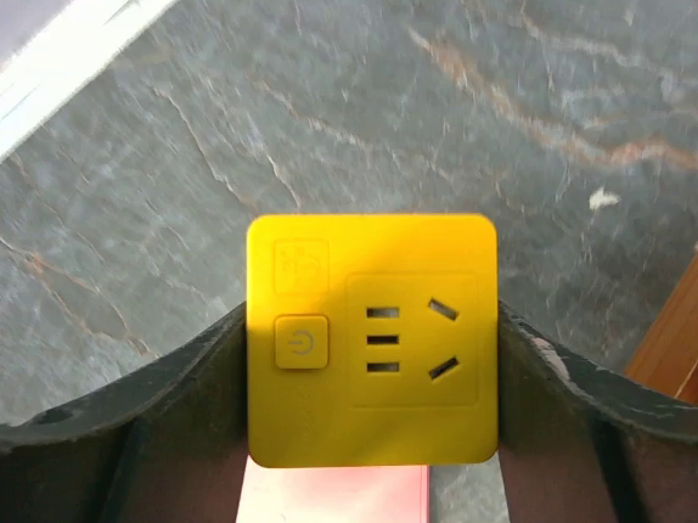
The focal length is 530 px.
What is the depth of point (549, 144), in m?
0.20
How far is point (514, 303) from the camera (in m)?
0.20
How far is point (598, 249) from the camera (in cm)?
19.8
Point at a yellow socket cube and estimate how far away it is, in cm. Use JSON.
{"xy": [372, 320], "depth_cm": 12.1}
